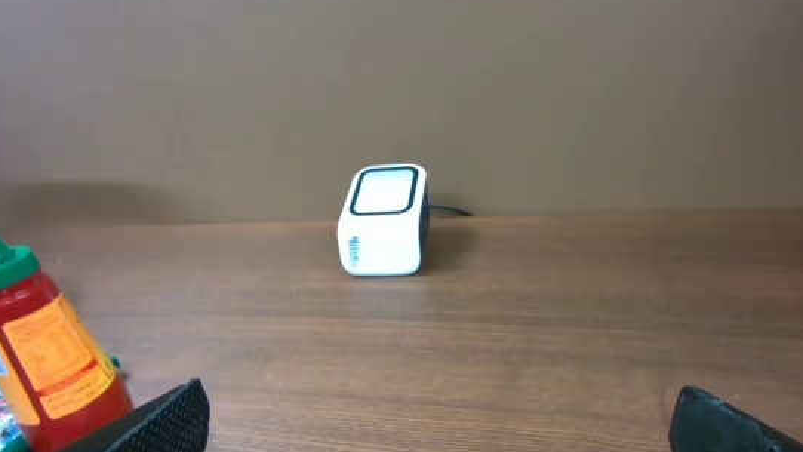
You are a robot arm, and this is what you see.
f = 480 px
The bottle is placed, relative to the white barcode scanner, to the left in this shot.
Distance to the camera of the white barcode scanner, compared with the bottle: farther.
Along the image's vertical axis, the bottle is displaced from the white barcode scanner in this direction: down.
